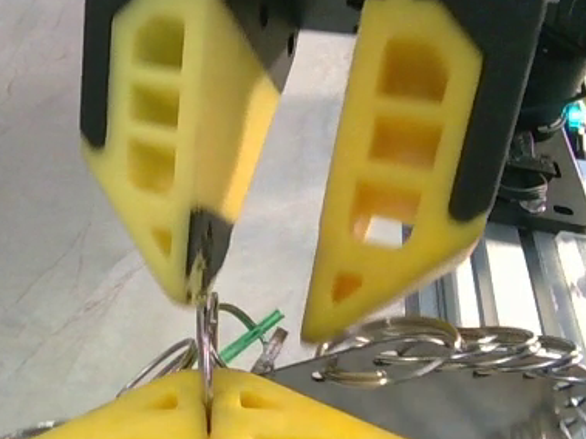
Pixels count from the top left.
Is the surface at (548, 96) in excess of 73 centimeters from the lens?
no
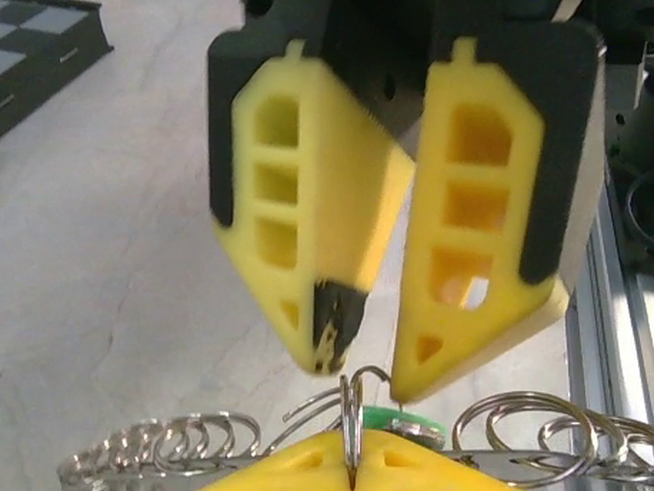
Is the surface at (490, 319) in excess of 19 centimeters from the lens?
no
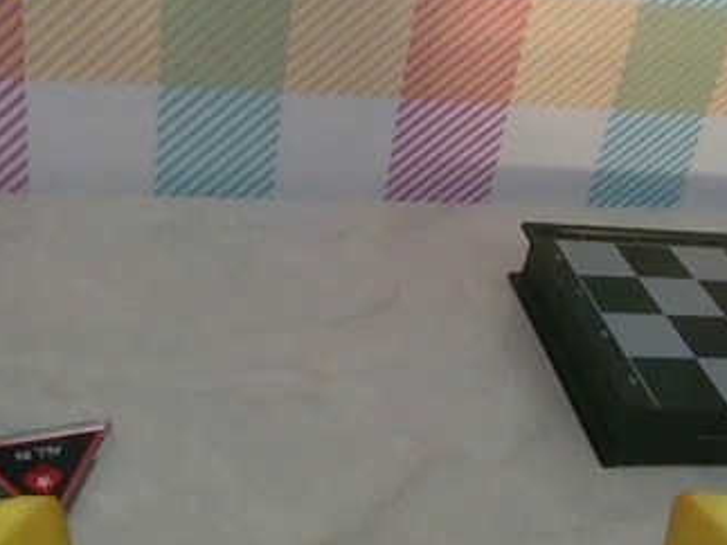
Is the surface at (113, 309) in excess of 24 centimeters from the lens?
yes
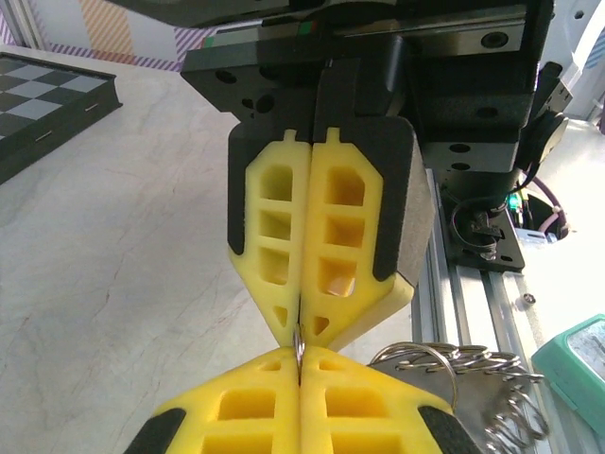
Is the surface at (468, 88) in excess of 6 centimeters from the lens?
yes
